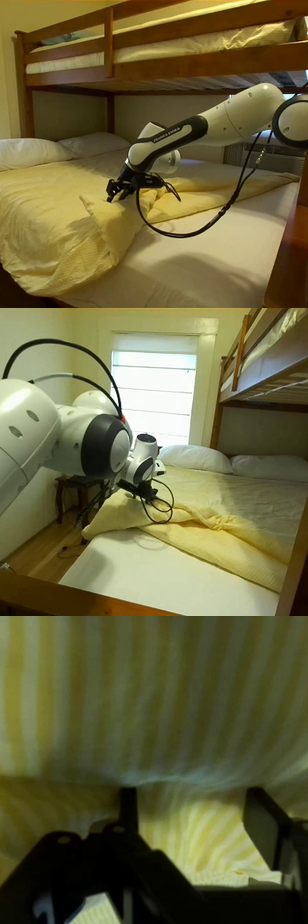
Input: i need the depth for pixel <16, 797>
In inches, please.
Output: Somewhere near 5.1 inches.
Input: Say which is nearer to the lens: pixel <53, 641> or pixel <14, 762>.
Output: It looks like pixel <53, 641> is nearer.
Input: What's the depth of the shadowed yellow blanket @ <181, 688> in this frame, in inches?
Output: Its depth is about 4.8 inches.
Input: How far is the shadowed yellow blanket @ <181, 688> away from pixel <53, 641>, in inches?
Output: 1.8 inches
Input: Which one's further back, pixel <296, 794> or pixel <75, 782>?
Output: Pixel <296, 794> lies farther out.
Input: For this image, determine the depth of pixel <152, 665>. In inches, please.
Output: 4.5 inches.
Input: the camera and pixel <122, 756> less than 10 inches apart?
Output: Yes
